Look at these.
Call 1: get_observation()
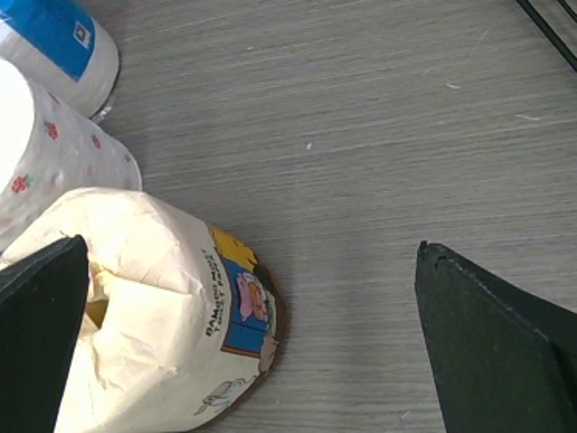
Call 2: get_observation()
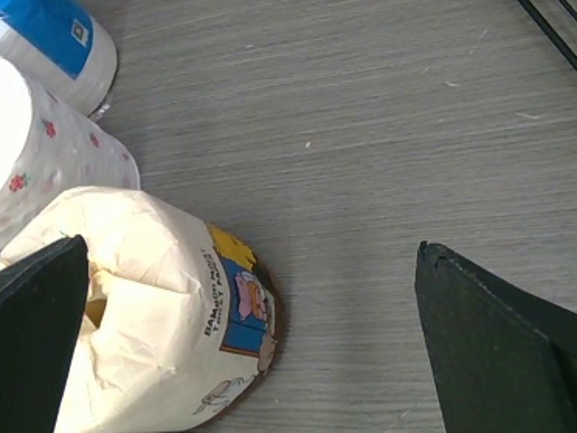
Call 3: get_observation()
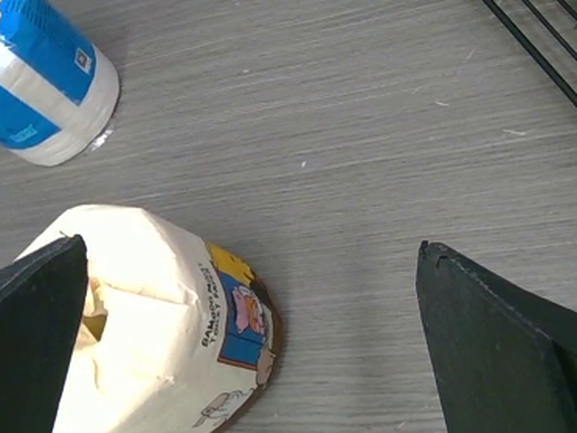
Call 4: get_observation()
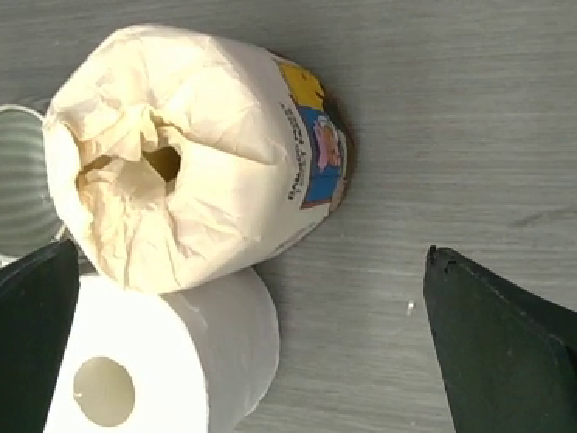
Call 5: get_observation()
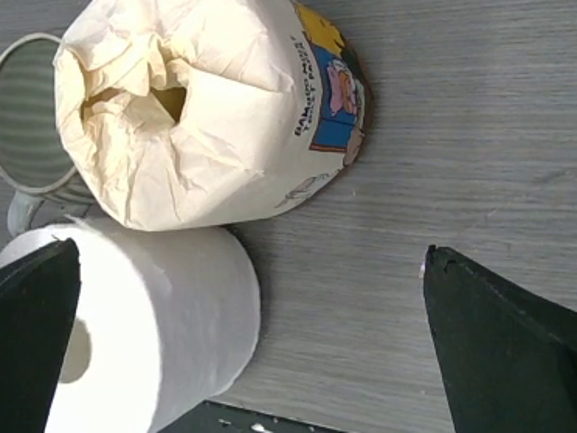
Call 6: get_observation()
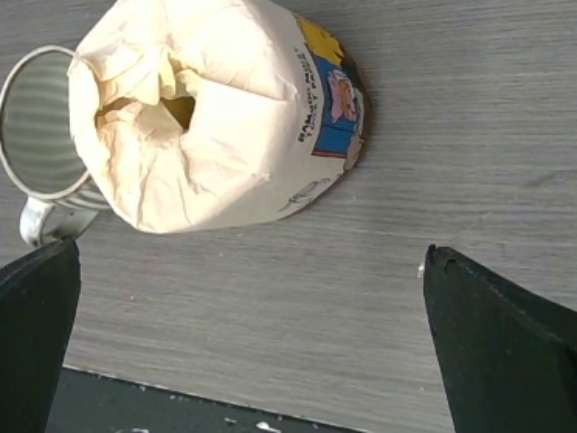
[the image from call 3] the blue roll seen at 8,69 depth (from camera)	38 cm
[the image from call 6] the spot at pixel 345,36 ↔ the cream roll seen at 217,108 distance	13 cm
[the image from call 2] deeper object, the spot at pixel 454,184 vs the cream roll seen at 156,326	the spot at pixel 454,184
